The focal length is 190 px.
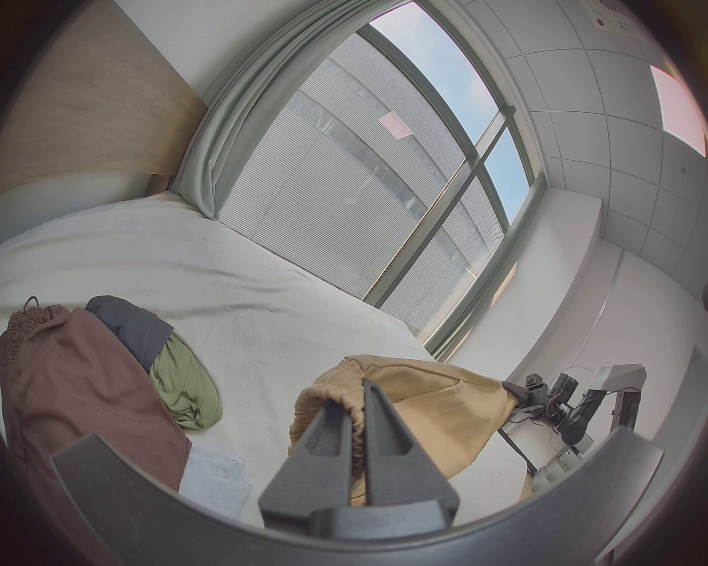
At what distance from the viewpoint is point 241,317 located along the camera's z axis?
44.4 centimetres

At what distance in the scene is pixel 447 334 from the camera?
6.398ft

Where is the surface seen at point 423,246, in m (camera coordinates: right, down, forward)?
(0.563, -0.298, 1.482)

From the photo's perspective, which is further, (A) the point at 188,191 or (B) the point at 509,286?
(B) the point at 509,286

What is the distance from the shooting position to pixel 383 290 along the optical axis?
61.92 inches

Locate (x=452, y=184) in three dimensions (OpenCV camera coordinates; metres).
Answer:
(0.863, -0.866, 1.439)

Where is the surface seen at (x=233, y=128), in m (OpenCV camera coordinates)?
(-0.575, -0.743, 0.665)

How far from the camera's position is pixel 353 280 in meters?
1.551

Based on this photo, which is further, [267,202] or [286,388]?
[267,202]

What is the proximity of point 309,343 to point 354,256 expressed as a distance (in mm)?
995

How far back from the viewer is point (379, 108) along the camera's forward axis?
1029 mm

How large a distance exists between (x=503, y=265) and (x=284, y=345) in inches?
91.93

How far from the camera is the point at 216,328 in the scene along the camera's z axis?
0.359 m

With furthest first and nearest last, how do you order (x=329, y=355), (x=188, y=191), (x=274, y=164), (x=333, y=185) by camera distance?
(x=333, y=185), (x=274, y=164), (x=188, y=191), (x=329, y=355)

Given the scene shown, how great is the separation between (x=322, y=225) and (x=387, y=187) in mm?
565

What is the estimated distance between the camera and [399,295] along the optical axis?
1.658 m

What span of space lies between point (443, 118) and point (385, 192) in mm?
859

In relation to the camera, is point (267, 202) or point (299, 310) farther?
point (267, 202)

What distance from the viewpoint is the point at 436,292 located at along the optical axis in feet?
6.019

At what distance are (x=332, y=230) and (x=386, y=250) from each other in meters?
0.494

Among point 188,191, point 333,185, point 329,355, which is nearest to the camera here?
point 329,355

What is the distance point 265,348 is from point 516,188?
112.60 inches

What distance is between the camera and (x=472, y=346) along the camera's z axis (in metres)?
1.845
